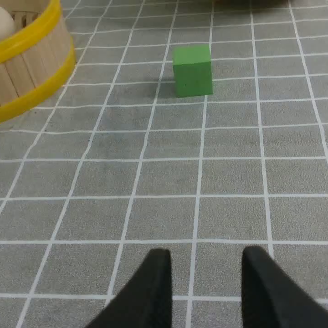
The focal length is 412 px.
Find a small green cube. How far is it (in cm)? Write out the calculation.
Pixel: (193, 70)
Endpoints: (190, 46), (195, 96)
Apparent span = √((195 − 190)² + (96 − 46)²) = 50 px
Real span ≈ 4.6 cm
Distance from the camera = focal length × real span ÷ apparent span = 412 × 4.6 ÷ 50 = 37.9 cm
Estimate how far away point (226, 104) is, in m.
0.375
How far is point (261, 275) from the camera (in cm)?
9.6
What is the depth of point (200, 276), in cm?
24.8
